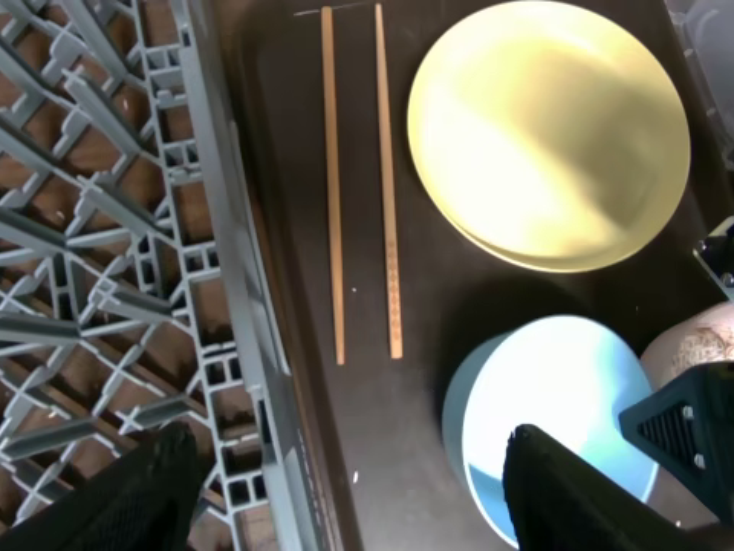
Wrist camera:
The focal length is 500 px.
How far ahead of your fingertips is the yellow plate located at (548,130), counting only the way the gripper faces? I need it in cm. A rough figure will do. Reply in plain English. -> Counting only the direction the gripper points, the yellow plate located at (548,130) is ahead of the jaw tips by 27cm.
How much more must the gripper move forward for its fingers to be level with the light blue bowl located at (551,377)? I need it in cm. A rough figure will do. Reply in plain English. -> The light blue bowl located at (551,377) lies ahead of the gripper tips, along the gripper axis, by 15cm.
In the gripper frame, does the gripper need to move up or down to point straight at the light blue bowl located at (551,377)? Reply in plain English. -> In the end effector's frame, the vertical direction toward the light blue bowl located at (551,377) is down.
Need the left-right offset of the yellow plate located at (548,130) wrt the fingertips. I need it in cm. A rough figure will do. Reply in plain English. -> Measured sideways from the fingers, the position of the yellow plate located at (548,130) is 14cm right.
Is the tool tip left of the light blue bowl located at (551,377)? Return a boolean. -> true
